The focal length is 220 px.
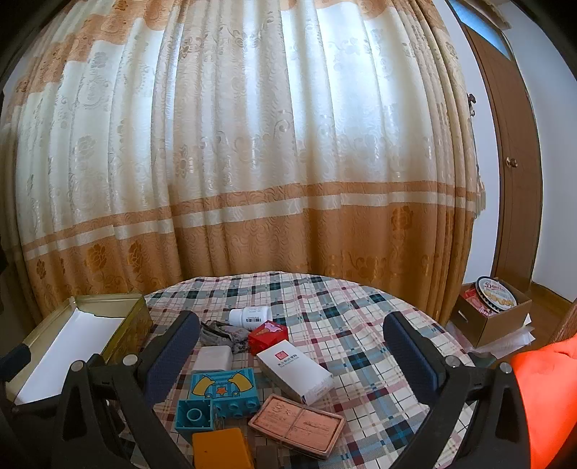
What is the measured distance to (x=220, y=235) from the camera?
1.642 ft

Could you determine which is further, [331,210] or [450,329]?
[450,329]

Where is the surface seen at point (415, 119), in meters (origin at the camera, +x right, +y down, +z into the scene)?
(0.365, -0.378, 0.490)

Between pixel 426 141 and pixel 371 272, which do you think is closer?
pixel 426 141

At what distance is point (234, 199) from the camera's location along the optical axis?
474 mm

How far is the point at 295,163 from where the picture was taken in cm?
44.8

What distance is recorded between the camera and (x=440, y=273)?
1.922ft

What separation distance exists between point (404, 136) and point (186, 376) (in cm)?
75.6

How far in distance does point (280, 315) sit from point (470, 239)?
2.297 feet

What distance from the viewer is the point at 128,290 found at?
1.574ft

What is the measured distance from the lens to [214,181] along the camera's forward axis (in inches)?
18.54

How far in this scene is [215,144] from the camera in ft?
1.461

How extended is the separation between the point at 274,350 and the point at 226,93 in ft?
1.712

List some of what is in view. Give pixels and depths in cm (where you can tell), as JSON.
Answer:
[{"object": "white bottle", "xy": [251, 316], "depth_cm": 28.4}, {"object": "teal plastic studded block", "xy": [224, 391], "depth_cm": 16.0}, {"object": "glossy red box", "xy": [269, 336], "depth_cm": 24.1}, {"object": "flat pink embossed case", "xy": [298, 426], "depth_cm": 13.8}, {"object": "white rectangular carton", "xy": [294, 372], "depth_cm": 19.0}, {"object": "orange matte box", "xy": [222, 451]}]

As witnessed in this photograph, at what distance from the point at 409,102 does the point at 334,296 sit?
600mm

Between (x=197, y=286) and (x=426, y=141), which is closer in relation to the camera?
(x=197, y=286)

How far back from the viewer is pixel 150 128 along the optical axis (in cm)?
43.1

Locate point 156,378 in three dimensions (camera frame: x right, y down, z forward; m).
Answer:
(-0.048, 0.046, 0.058)
